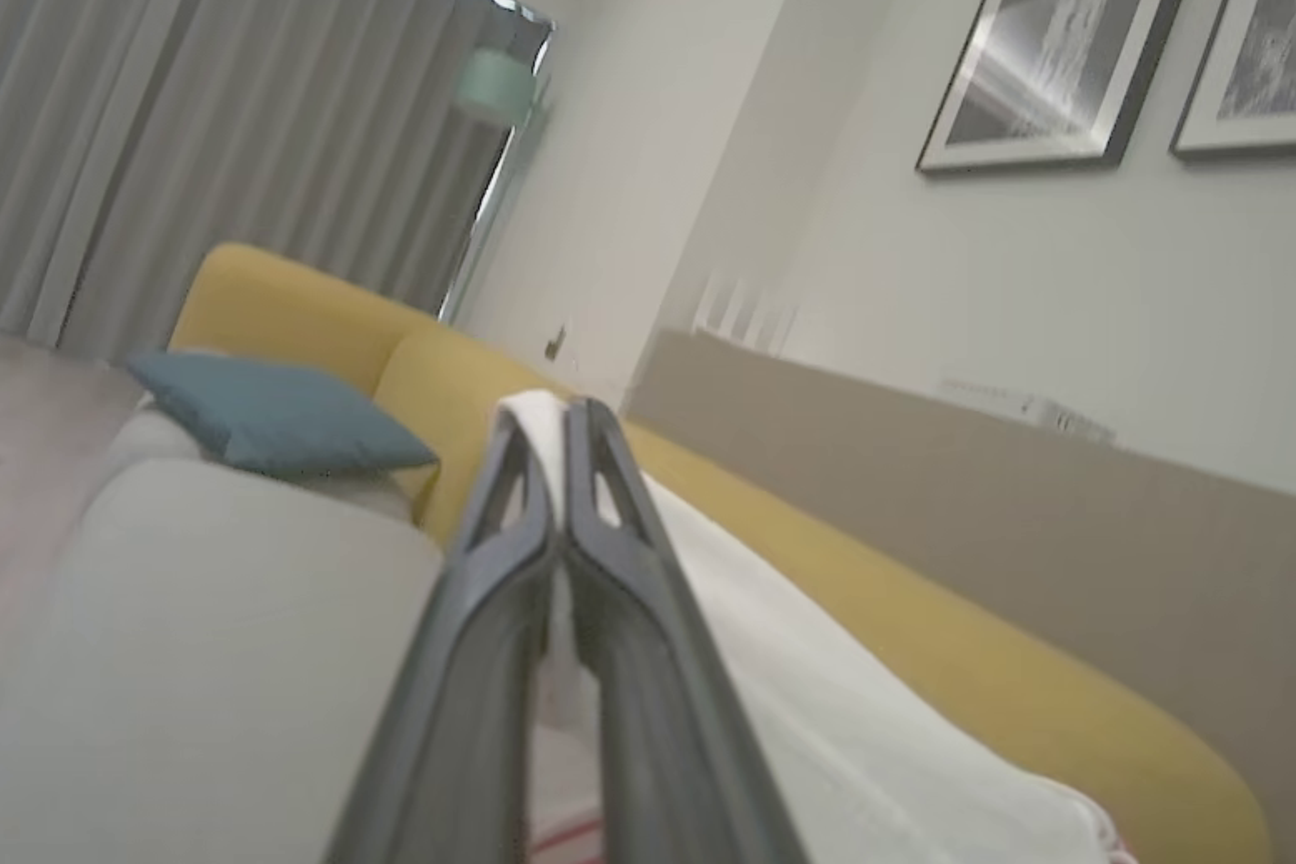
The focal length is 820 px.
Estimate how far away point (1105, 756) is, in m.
0.535
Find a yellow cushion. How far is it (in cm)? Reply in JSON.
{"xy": [1053, 715], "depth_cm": 56.6}
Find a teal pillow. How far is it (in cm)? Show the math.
Location: (275, 415)
Edges: (157, 403), (417, 438)
Size in the image = sqrt((417 - 157)**2 + (438 - 403)**2) = 262 px
Real size ~ 49.7 cm
Depth = focal length * real size / size in the image = 820 * 49.7 / 262 = 155.5 cm
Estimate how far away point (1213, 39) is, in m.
1.161
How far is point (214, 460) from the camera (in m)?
1.392
